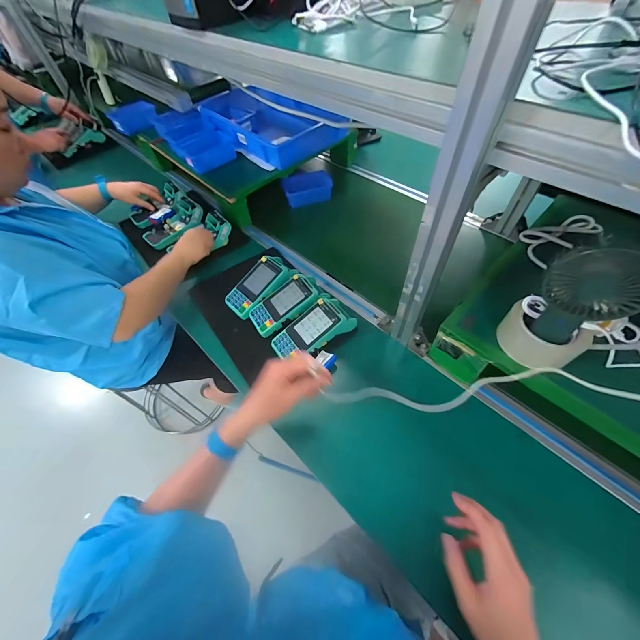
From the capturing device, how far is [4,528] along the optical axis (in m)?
1.149

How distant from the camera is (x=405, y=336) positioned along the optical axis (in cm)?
57.2

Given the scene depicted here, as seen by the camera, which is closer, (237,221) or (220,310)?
(220,310)

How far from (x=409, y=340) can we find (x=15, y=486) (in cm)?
172.4

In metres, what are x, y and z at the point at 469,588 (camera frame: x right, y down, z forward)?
(0.166, 0.298, 0.317)

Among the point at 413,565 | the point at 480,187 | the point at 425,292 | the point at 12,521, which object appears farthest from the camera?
the point at 12,521

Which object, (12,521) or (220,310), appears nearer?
(220,310)

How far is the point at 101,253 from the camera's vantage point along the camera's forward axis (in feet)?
2.013

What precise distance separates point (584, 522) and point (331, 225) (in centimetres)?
107.0

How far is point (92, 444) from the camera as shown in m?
1.391

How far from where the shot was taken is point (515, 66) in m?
0.229

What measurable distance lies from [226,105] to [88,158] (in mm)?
663

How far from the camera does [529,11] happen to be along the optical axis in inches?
7.87

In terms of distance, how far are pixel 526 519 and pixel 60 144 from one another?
1.777 metres

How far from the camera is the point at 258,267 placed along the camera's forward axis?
2.202ft

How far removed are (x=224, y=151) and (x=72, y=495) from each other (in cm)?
162.3

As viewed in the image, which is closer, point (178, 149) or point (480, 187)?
point (480, 187)

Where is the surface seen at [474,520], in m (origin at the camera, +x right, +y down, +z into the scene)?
(0.186, 0.242, 0.344)

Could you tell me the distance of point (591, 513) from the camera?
0.464 metres

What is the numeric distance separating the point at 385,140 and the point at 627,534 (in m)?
1.204

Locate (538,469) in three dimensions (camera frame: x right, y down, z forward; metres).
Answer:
(0.388, 0.266, 0.505)

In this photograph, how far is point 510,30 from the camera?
8.35 inches

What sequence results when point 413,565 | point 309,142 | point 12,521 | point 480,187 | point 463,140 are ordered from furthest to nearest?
point 12,521
point 309,142
point 413,565
point 480,187
point 463,140
